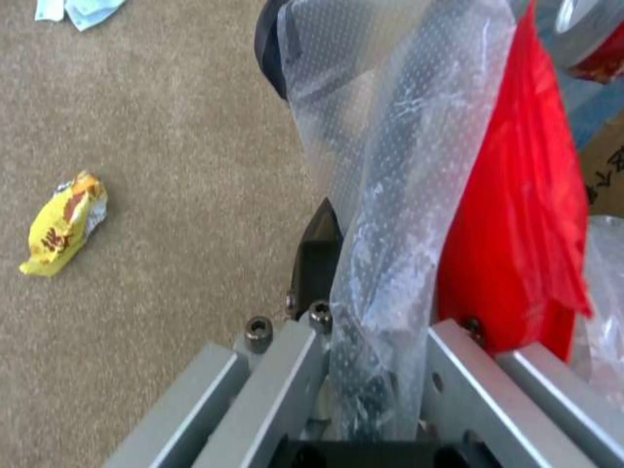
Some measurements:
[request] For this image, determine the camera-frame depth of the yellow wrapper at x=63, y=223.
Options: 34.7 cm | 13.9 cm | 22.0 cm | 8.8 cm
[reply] 34.7 cm
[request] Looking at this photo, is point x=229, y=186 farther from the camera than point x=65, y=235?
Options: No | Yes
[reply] Yes
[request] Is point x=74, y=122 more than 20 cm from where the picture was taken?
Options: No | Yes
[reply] Yes
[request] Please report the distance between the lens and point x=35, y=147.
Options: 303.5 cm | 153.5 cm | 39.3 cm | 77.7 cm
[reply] 39.3 cm
